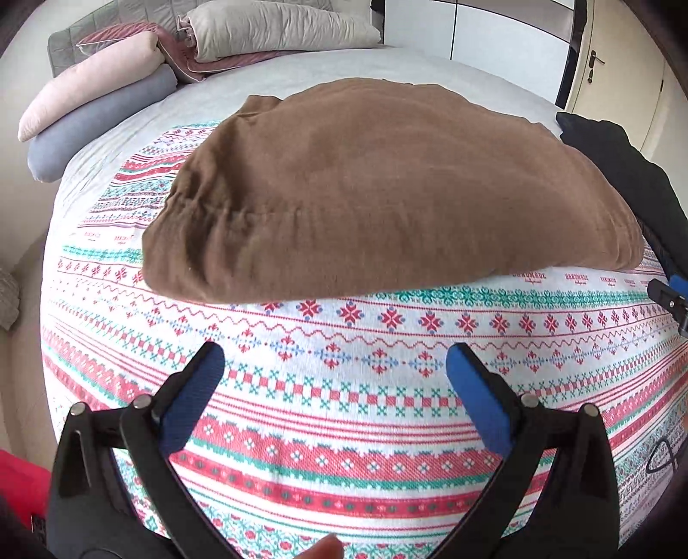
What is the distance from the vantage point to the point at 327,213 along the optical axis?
0.509ft

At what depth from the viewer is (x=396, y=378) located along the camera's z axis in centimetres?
14.0

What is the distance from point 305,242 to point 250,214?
43 mm

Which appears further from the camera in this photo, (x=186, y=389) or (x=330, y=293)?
(x=330, y=293)

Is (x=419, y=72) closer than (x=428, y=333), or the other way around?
(x=428, y=333)

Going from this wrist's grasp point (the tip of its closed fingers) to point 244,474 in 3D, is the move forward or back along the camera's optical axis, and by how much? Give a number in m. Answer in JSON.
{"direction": "back", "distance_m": 0.024}

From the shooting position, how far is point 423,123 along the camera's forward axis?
223 mm

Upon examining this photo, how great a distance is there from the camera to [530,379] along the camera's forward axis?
12.9cm

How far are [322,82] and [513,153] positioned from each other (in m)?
0.466

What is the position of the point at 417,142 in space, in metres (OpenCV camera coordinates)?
(0.072, -0.113, 0.202)

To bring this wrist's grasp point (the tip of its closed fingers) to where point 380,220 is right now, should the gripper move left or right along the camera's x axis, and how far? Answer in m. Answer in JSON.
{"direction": "right", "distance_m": 0.027}

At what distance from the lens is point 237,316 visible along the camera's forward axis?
165 millimetres

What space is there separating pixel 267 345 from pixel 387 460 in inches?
3.84

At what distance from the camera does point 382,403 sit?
0.431ft

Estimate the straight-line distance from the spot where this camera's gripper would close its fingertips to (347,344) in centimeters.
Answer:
2.6

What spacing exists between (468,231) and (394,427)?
0.122m

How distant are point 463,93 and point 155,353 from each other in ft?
2.335

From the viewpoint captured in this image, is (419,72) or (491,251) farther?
(419,72)

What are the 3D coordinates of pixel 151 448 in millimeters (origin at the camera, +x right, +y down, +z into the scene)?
(-46, 44, 43)

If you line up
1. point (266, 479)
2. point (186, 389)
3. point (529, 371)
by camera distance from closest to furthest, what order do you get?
point (186, 389), point (266, 479), point (529, 371)

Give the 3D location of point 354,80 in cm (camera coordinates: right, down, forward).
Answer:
(2.6, -24.5, 27.0)

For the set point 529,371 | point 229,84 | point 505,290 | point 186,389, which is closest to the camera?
point 186,389

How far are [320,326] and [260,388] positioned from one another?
2.08 inches

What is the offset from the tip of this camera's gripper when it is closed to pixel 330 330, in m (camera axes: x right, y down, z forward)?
(-0.002, 0.000, 0.029)

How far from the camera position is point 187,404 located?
7.1 centimetres

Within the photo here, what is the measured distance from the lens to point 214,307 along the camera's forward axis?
16.9cm

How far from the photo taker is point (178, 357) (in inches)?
5.79
